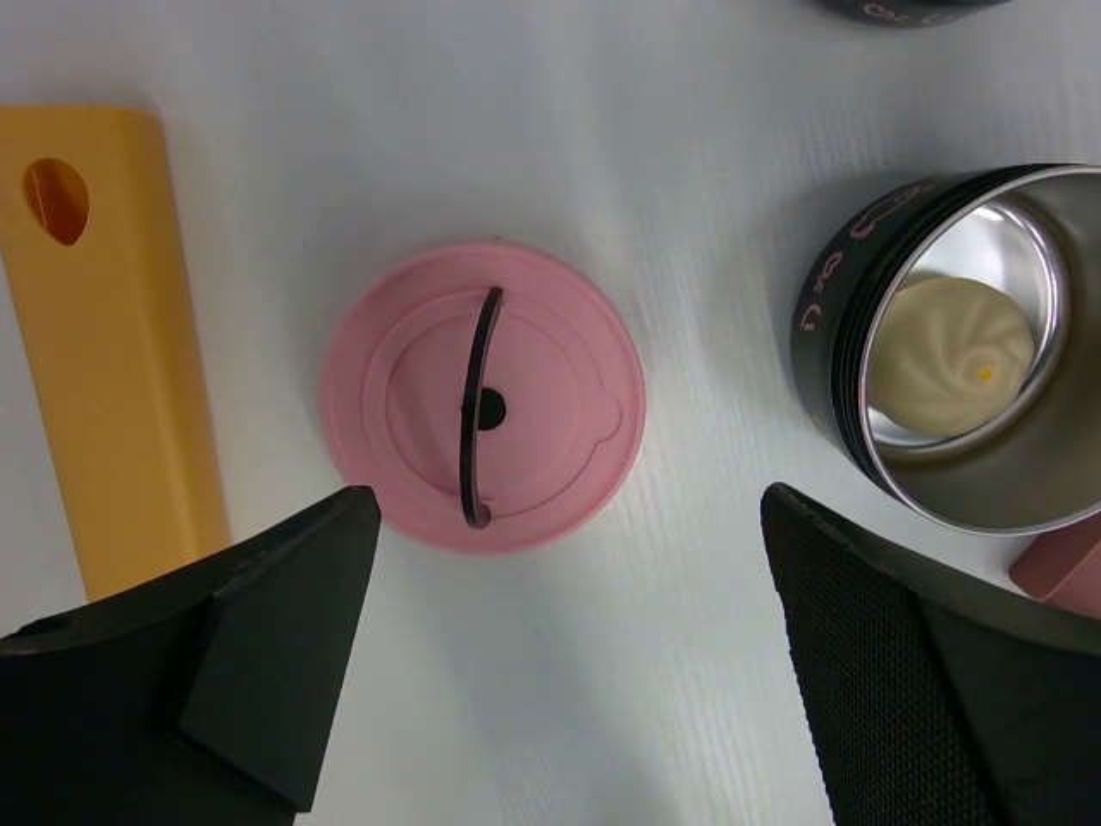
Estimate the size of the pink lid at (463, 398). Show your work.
Actual size ≈ 12.0 cm
Edge pixels: (322, 398), (644, 398)
Size in pixels = 644 − 322 = 322 px
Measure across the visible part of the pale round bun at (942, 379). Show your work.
Actual size ≈ 5.7 cm
Edge pixels: (922, 433), (978, 283)
Size in pixels = √((978 − 922)² + (433 − 283)²) = 160 px
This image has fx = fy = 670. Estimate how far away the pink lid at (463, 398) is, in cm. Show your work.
Distance from the camera = focal length × actual size ÷ size in pixels = 670 × 12.0 ÷ 322 = 25.0 cm
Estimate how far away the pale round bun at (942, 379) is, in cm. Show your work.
Distance from the camera = focal length × actual size ÷ size in pixels = 670 × 5.7 ÷ 160 = 23.9 cm
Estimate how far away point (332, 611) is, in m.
0.124
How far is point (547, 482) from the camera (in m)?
0.265
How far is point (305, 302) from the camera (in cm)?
25.6
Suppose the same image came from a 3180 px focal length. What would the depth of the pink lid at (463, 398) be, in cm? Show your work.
Distance from the camera = focal length × actual size ÷ size in pixels = 3180 × 12.0 ÷ 322 = 118.5 cm
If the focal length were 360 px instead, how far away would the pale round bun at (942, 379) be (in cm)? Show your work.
Distance from the camera = focal length × actual size ÷ size in pixels = 360 × 5.7 ÷ 160 = 12.8 cm
